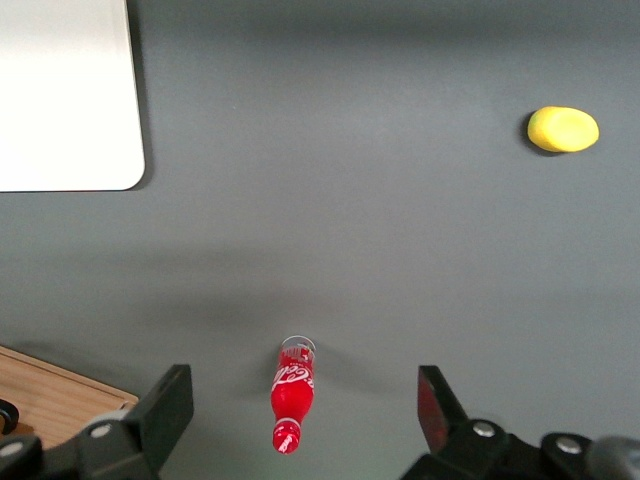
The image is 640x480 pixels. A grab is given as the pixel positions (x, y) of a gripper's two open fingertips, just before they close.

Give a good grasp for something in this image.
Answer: [[551, 159], [565, 101]]

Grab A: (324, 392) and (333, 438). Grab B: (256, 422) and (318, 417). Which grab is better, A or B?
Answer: B

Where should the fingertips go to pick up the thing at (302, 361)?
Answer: [[259, 417], [317, 426]]

